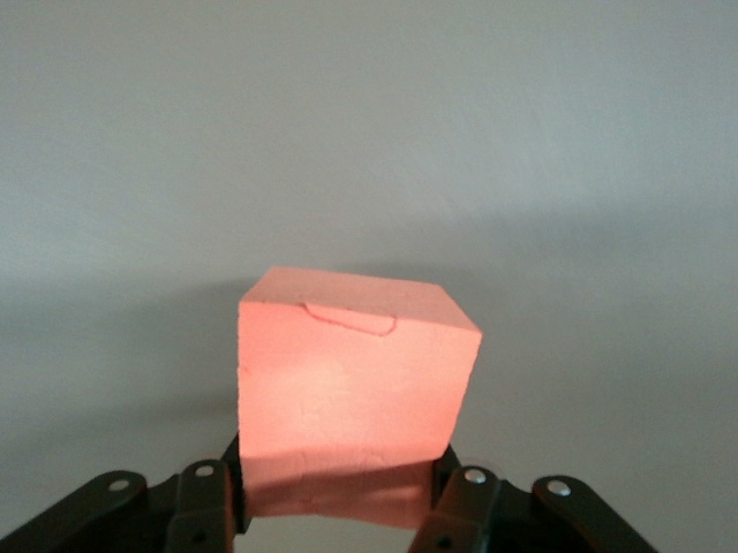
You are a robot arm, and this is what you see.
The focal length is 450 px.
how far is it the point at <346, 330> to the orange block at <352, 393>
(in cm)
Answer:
1.9 centimeters
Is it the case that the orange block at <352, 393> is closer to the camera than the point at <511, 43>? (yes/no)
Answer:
Yes
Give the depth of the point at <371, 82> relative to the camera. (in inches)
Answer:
8.6 inches
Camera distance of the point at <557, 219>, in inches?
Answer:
9.4 inches
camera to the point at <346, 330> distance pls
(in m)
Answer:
0.112 meters
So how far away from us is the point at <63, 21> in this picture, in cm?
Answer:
19.6 centimeters
